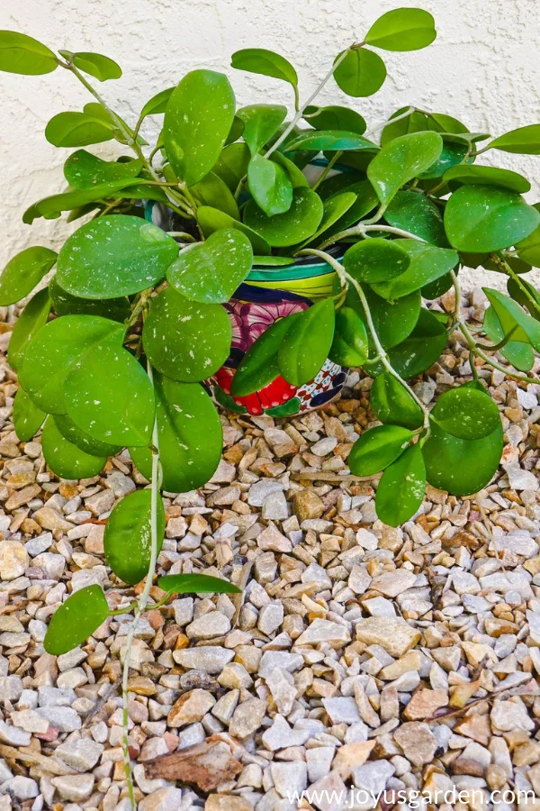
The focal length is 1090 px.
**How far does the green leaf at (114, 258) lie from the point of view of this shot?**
102.5 cm

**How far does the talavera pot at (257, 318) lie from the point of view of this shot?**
115.9 cm

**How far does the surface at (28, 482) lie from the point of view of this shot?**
125.6 cm

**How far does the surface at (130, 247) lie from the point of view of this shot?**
103.4 cm

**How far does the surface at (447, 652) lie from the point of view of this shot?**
105.9 cm

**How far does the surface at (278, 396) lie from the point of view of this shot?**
123.6 cm

